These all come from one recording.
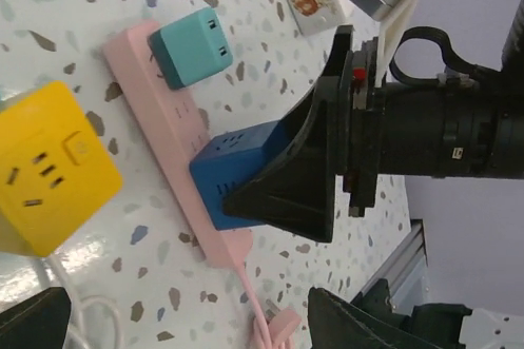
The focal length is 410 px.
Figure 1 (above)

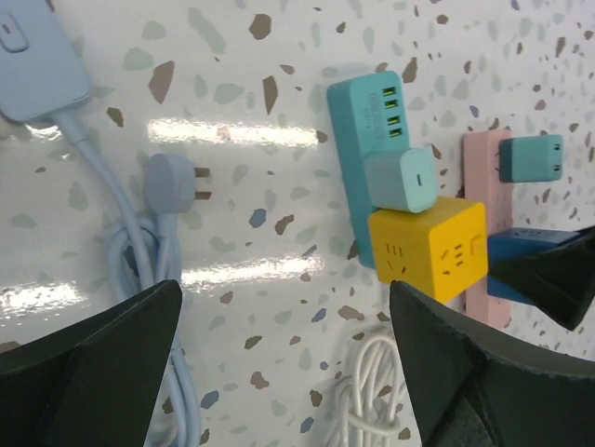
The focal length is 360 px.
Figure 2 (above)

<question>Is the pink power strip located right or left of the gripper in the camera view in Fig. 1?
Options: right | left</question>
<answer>left</answer>
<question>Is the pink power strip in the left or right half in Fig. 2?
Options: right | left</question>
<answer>right</answer>
